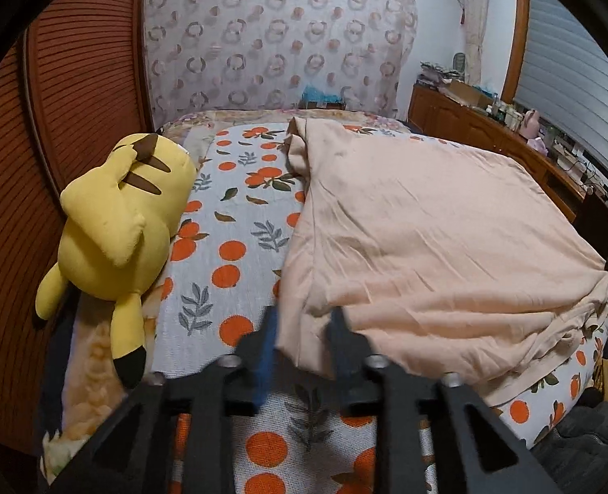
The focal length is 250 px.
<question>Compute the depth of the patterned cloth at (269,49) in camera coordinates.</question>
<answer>Approx. 143.4 cm</answer>
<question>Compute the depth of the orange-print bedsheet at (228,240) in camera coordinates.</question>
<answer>Approx. 18.5 cm</answer>
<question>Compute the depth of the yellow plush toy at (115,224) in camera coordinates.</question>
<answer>Approx. 28.6 cm</answer>
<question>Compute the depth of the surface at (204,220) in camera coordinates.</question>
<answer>Approx. 19.9 cm</answer>
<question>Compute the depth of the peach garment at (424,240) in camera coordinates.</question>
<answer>Approx. 16.5 cm</answer>
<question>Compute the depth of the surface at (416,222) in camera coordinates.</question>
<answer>Approx. 18.0 cm</answer>
